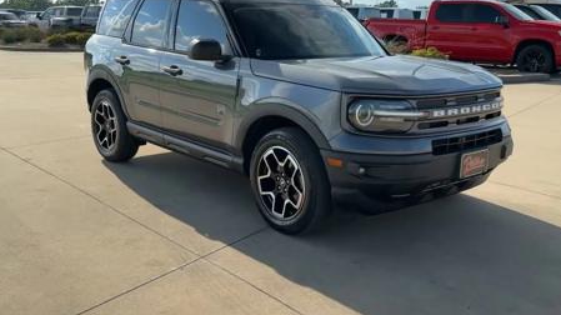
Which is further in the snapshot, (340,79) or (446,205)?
(446,205)

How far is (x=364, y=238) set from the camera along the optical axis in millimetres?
4260

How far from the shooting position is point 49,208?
15.9ft

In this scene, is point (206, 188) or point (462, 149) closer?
point (462, 149)

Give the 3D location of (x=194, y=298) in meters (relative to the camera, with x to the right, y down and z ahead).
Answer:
(-0.50, 0.81, 3.40)

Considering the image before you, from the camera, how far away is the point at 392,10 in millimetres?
27008

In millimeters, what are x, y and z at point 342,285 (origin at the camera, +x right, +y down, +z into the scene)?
(380, 776, 3533)

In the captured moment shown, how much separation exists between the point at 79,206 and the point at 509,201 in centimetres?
368

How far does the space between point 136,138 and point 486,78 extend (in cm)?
347

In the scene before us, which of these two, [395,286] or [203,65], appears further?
[203,65]

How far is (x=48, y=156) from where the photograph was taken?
21.1 feet

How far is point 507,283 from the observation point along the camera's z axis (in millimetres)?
3567

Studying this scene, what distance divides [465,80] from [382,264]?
1396 mm

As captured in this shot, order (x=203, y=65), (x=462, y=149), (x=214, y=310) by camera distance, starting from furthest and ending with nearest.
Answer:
(x=203, y=65) → (x=462, y=149) → (x=214, y=310)

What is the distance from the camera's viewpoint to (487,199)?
5111mm

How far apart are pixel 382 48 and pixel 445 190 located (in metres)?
1.85

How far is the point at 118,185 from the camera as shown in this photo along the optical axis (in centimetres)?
546

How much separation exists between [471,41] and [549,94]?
3485 millimetres

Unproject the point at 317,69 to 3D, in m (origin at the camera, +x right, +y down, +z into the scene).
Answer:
(0.26, -0.61, 4.01)

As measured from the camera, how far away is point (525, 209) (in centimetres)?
486

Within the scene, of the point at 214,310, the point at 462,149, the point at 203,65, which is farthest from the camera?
the point at 203,65

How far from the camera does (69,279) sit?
11.9 feet

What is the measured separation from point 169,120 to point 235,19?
117 centimetres
